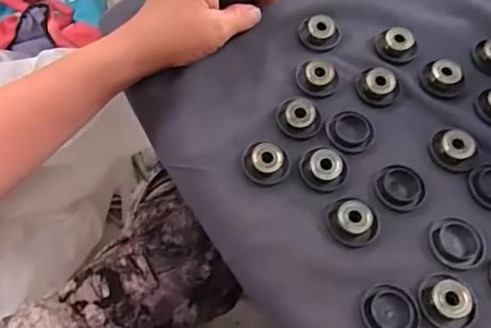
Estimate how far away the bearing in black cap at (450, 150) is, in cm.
37.0
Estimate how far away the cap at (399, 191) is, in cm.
36.1
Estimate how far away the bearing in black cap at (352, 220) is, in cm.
34.6
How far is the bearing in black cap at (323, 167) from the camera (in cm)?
36.6
